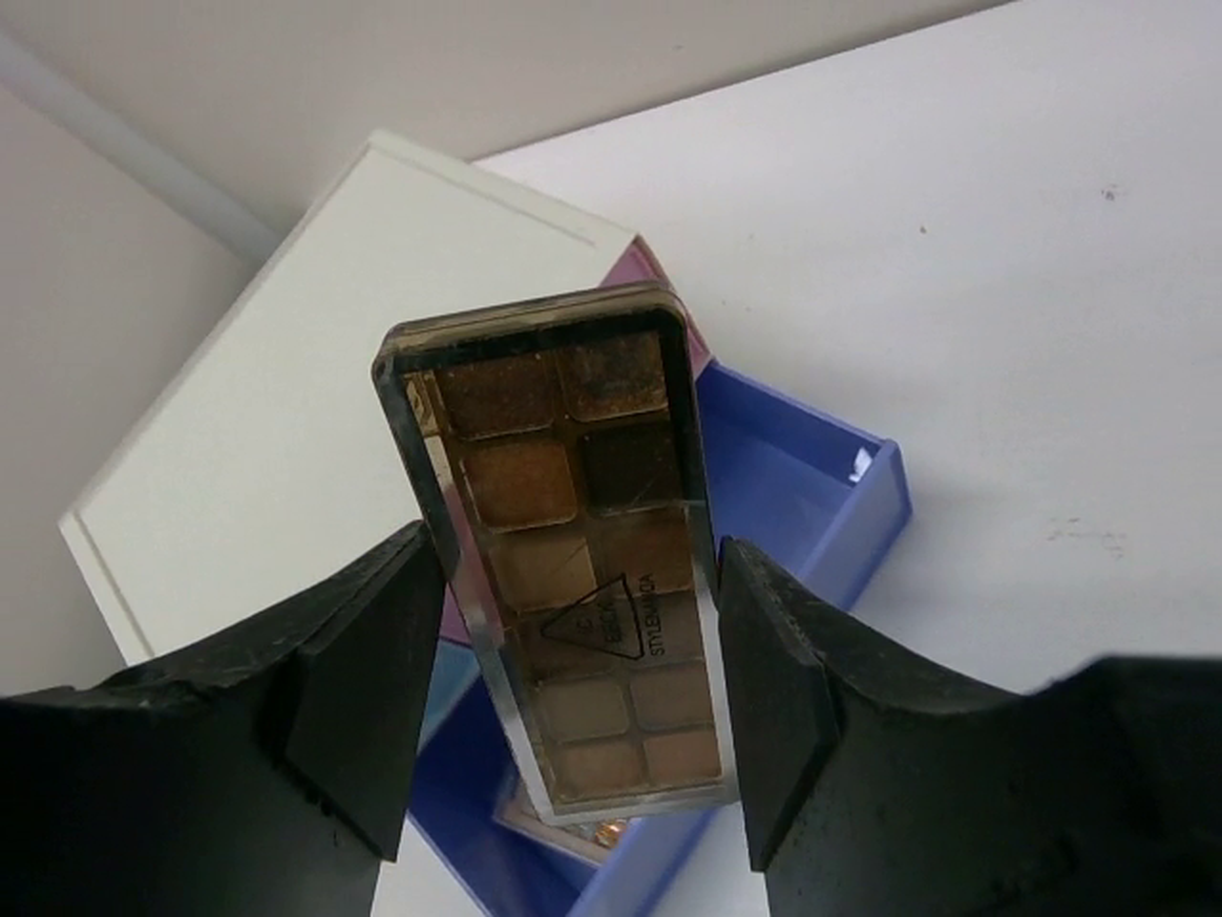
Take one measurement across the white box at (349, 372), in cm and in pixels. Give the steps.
Actual span: about 23.2 cm
Opposite edges: (106, 621), (528, 190)
Apparent span = sqrt((528 - 106)^2 + (621 - 190)^2) = 603 px
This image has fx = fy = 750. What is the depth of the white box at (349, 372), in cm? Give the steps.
Depth = focal length * actual span / apparent span = 750 * 23.2 / 603 = 28.9 cm
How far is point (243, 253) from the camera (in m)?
0.67
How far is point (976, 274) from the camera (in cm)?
36.5
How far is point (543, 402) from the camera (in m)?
0.12
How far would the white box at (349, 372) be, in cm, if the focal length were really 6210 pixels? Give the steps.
Depth = focal length * actual span / apparent span = 6210 * 23.2 / 603 = 238.9 cm
